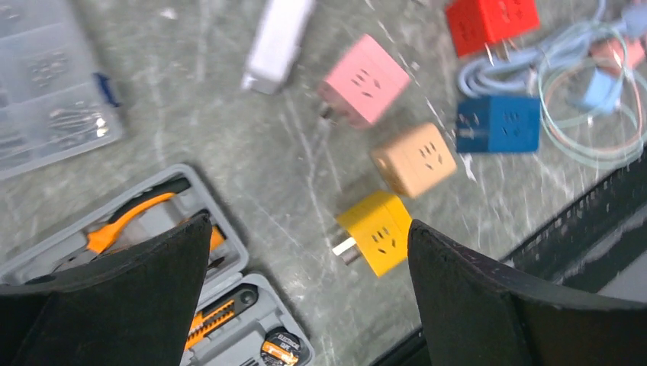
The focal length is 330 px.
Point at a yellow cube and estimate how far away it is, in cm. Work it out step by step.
Position in the image: (377, 231)
Edges: (361, 200), (404, 259)
Apparent size = √((404 − 361)² + (259 − 200)²) = 73 px
Physical size ≈ 7.3 cm
Distance from the camera = focal length × physical size ÷ apparent size = 330 × 7.3 ÷ 73 = 33.0 cm
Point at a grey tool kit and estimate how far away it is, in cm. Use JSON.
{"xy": [230, 306], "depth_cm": 33.0}
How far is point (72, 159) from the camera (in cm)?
31.3
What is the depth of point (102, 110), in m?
0.276
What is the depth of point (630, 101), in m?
0.419
